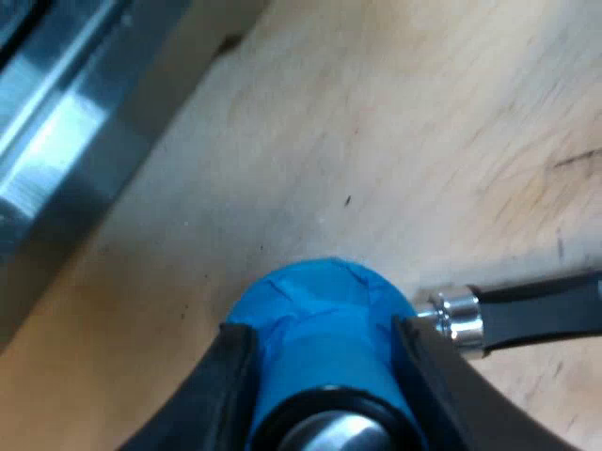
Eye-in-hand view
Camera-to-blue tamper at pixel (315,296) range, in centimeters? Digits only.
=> 12.2
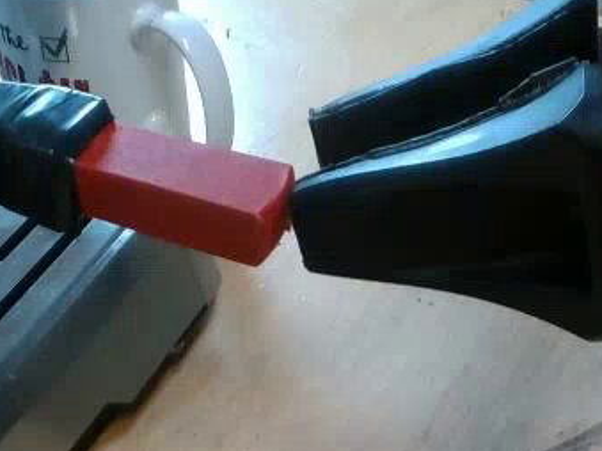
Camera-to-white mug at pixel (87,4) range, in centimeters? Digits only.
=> 44.0
